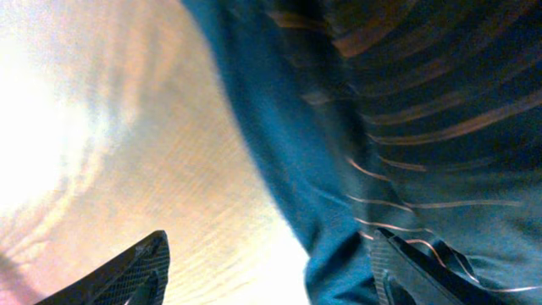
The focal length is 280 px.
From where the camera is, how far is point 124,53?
0.173 meters

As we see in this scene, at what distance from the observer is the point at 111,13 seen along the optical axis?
165mm

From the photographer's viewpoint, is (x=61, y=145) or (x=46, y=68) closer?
(x=46, y=68)

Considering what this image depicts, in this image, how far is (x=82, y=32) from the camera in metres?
0.181

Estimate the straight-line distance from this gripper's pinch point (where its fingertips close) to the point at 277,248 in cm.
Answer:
9.1

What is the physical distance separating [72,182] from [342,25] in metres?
0.276

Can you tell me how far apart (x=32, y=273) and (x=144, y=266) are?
0.486 metres

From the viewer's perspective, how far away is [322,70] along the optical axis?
0.118m

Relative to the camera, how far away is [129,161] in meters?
0.211

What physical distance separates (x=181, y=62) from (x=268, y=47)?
0.061 meters

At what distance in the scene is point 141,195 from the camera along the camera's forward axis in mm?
221

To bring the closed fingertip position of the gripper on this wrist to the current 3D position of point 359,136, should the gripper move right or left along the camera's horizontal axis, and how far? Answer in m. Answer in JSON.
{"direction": "right", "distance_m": 0.039}

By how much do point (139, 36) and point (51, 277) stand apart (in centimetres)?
40.0

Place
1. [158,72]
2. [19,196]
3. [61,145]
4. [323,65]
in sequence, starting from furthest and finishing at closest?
[19,196] → [61,145] → [158,72] → [323,65]

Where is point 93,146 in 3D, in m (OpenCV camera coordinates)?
(-0.144, -0.004, 0.224)

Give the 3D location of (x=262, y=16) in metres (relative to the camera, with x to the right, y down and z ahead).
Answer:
(-0.002, -0.059, 0.119)

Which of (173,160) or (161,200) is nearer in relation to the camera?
(173,160)

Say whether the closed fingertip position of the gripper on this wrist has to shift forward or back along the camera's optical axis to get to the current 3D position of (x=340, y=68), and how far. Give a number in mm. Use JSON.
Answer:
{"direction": "forward", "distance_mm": 21}

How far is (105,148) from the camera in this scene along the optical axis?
21.8cm

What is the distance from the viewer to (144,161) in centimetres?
20.4

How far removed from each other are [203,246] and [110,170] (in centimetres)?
10.0

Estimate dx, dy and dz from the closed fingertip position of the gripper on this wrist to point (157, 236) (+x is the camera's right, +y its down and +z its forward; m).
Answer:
(-0.035, -0.008, -0.009)

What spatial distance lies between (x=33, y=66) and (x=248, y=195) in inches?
8.03

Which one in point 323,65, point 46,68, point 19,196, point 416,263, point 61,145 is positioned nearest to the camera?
point 416,263

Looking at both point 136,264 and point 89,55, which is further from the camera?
point 89,55

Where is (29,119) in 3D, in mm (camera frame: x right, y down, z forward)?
(-220, -29, 250)

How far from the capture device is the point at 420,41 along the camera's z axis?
0.327 feet
